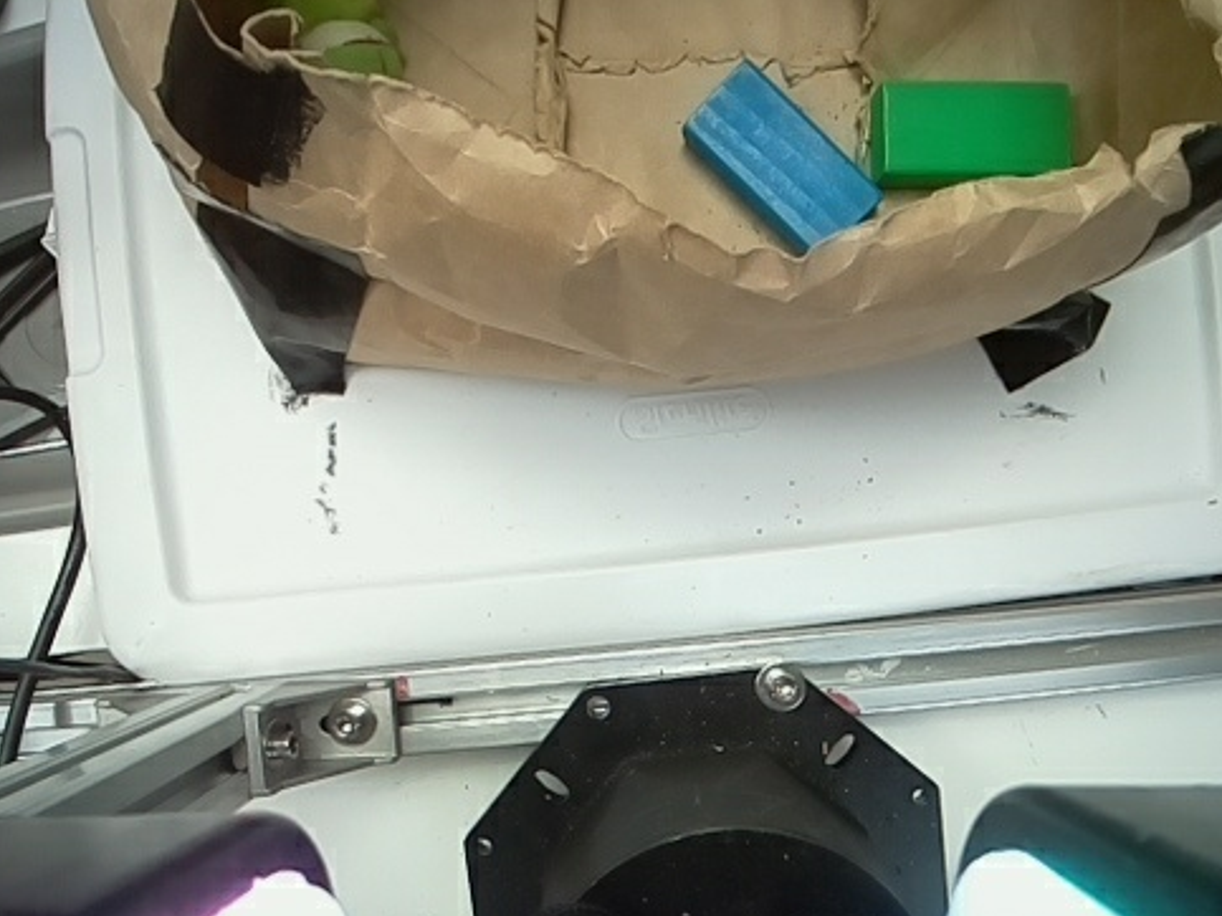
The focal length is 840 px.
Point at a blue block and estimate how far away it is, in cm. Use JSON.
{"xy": [780, 155], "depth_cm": 27.1}
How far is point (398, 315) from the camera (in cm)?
22.9
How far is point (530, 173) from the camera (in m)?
0.15
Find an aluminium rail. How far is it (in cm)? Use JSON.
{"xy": [987, 651], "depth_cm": 28.1}
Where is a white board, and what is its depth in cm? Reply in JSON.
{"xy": [684, 514], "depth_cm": 29.0}
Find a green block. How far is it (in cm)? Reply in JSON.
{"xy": [972, 135], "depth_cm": 26.6}
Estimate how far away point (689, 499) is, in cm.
29.0
